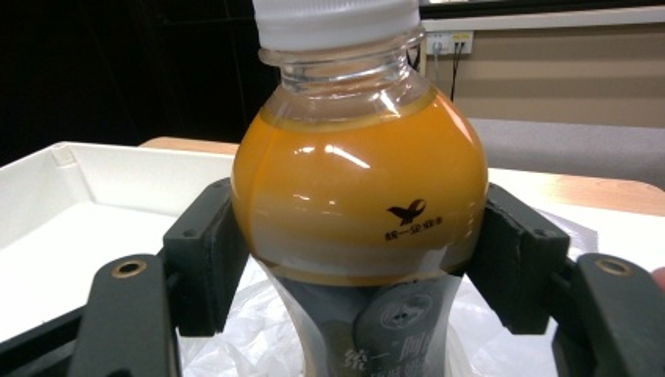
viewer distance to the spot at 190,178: 36 cm.
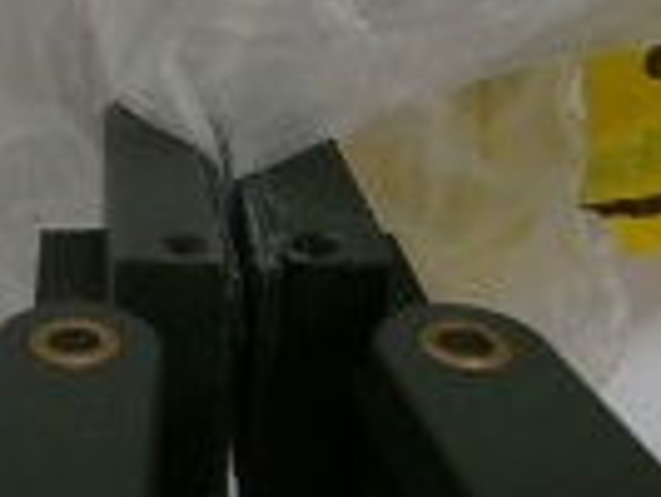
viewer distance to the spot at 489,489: 6 cm.
